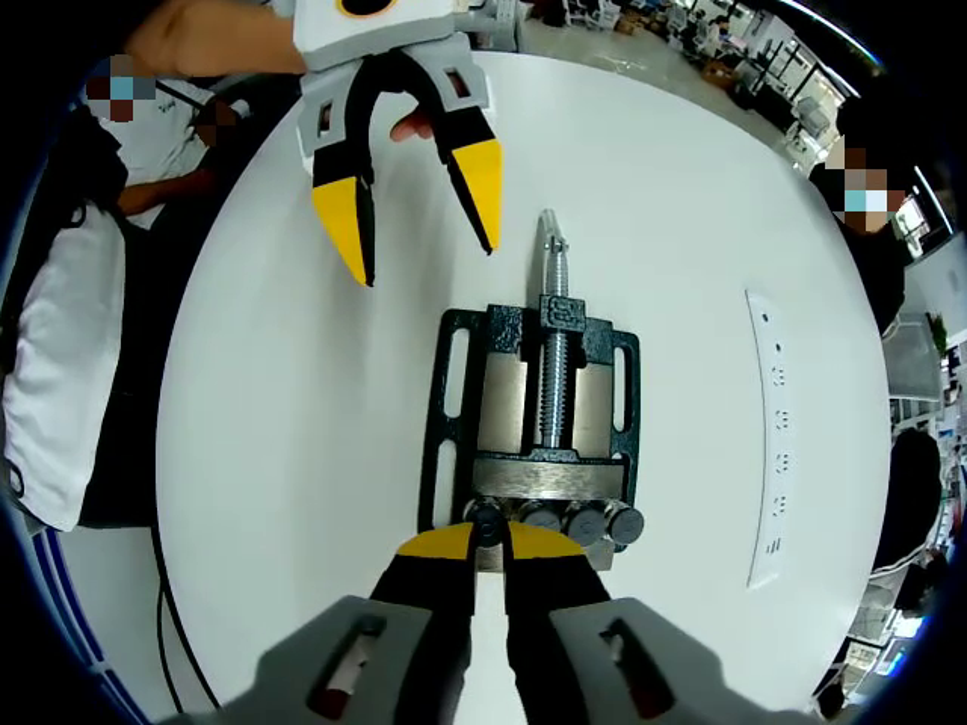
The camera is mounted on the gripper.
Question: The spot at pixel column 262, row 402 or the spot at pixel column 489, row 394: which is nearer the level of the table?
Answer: the spot at pixel column 262, row 402

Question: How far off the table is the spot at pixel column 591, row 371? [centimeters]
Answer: 2.4 cm

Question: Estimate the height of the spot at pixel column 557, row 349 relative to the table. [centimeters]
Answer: 3.7 cm

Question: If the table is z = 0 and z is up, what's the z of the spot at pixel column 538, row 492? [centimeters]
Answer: 4.3 cm

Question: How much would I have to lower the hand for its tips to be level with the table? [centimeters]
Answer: 6.4 cm

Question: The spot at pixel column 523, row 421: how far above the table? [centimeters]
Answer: 2.1 cm

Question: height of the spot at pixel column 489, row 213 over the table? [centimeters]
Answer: 9.8 cm

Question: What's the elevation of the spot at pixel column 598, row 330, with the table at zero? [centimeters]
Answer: 2.2 cm

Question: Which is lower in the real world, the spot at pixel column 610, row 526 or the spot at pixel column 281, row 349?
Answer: the spot at pixel column 281, row 349

